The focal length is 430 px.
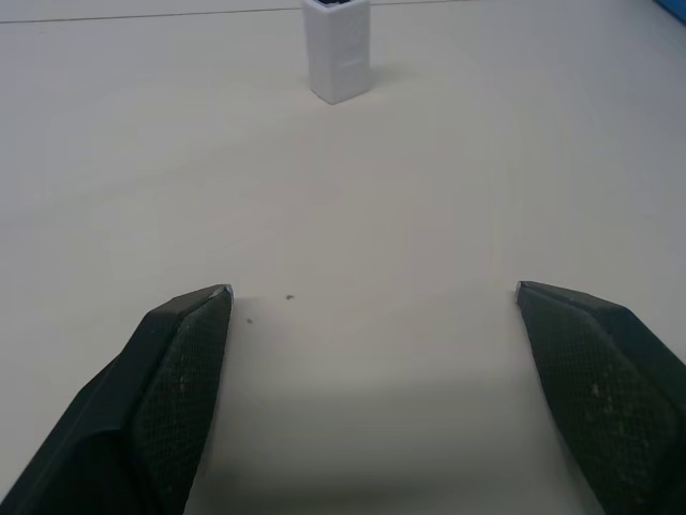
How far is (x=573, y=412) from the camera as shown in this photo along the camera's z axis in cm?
7.6

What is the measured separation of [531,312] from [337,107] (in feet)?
0.397

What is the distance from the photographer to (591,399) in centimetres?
7.1

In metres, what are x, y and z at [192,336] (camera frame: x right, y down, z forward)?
(-0.027, 0.014, 0.076)

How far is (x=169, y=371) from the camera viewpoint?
0.066 metres

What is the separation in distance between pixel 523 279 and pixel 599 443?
5.3 centimetres

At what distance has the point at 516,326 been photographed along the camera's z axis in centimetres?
10.7

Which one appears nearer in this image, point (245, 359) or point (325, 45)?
point (245, 359)

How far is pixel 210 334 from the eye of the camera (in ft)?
0.283

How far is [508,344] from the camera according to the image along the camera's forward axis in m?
0.104

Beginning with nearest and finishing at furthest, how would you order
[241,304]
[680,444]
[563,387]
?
[680,444]
[563,387]
[241,304]

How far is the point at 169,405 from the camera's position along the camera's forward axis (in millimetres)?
65

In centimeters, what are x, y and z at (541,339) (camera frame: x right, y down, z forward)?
(4.2, 1.7, 8.9)

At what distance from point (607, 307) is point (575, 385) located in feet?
0.051

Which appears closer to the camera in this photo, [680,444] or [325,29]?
[680,444]

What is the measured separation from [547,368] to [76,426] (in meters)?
0.084

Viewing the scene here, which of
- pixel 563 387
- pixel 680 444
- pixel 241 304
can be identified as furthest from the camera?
pixel 241 304

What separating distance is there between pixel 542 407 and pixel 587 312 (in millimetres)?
33

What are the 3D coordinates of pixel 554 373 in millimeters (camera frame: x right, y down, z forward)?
(42, 23, 84)

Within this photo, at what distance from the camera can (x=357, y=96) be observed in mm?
182

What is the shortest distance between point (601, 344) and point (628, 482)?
20 mm

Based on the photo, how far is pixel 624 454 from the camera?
2.48 inches
